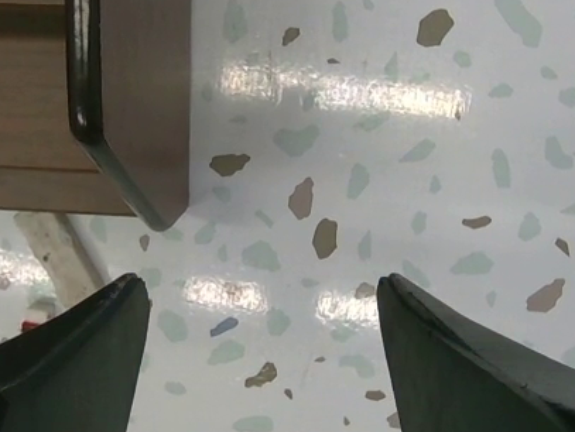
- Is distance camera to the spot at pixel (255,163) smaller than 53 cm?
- yes
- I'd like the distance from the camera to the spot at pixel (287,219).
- 27.9 cm
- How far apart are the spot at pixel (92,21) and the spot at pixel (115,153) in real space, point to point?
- 3.6 cm
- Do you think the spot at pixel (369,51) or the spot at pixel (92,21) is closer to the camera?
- the spot at pixel (92,21)
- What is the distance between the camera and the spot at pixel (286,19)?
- 26.2 cm
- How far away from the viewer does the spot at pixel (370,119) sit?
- 27.1 cm
